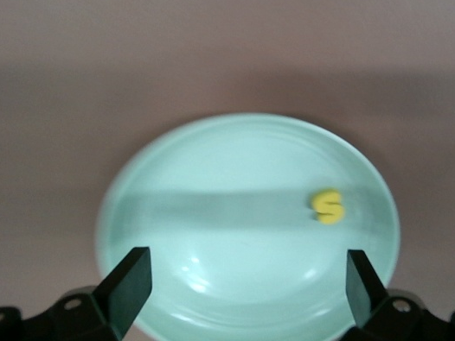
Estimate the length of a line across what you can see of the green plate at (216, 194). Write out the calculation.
Actual size ≈ 19.7 cm
Edges: (98, 227), (398, 227)
Apparent size = 398 − 98 = 300 px
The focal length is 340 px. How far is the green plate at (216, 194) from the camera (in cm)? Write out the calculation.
Depth = focal length × actual size ÷ apparent size = 340 × 19.7 ÷ 300 = 22.3 cm
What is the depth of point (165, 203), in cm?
22.9
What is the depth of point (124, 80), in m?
0.207
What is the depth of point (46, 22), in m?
0.193
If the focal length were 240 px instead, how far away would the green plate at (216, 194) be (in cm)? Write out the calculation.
Depth = focal length × actual size ÷ apparent size = 240 × 19.7 ÷ 300 = 15.8 cm
